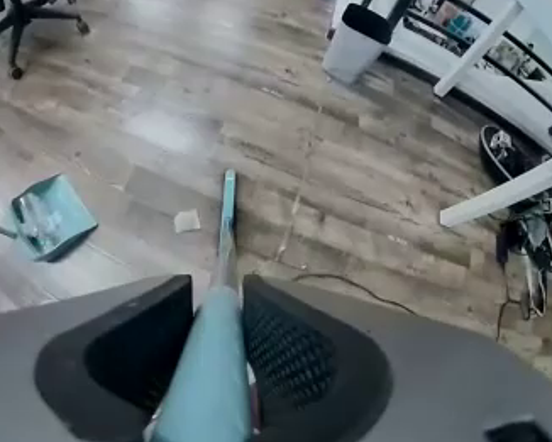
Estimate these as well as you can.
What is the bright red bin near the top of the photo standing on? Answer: The bin is white, not red, and it stands on the wood-look floor.
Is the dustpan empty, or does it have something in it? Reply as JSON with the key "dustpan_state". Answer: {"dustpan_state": "has something in it"}
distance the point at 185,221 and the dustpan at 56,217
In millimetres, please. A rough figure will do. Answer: 458
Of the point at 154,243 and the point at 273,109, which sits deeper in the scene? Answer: point at 273,109
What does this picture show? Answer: A gripper holds a teal-handled tool over a wood-look floor, with a dustpan, a small pale scrap, a white bin and some cables around it.
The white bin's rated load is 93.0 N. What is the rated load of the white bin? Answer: 93.0 N
